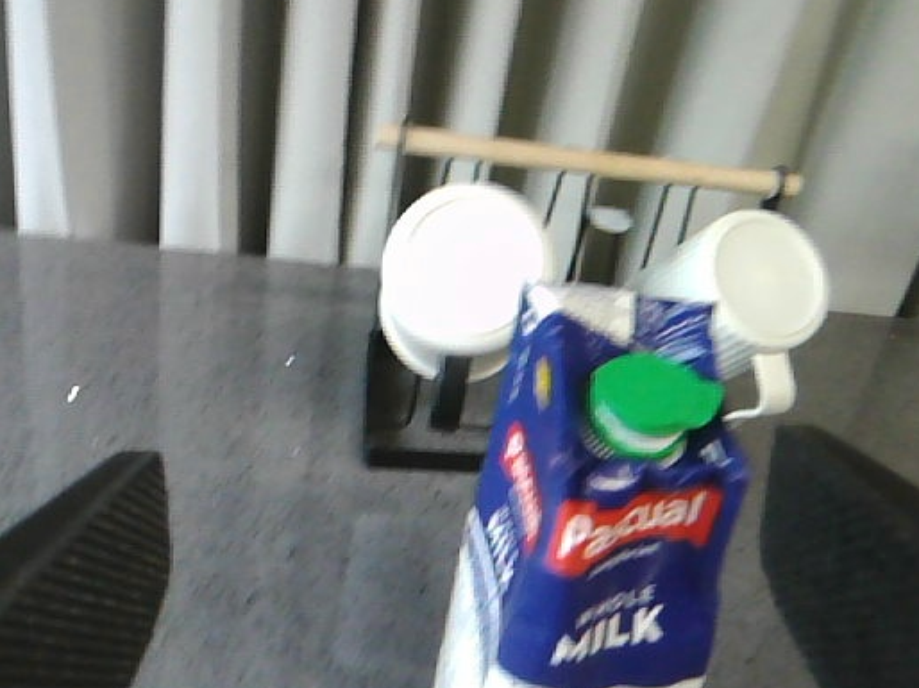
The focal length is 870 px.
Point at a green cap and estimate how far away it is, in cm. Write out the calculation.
Location: (649, 399)
Edges: (589, 388), (701, 426)
Size in pixels = sqrt((701 - 589)^2 + (426 - 388)^2) = 118 px
Actual size: about 3.2 cm
Distance = focal length * actual size / size in pixels = 870 * 3.2 / 118 = 23.6 cm
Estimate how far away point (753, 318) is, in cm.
43.8
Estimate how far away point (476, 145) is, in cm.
48.5
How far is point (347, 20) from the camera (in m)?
0.631
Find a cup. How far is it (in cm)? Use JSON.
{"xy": [462, 252], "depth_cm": 43.4}
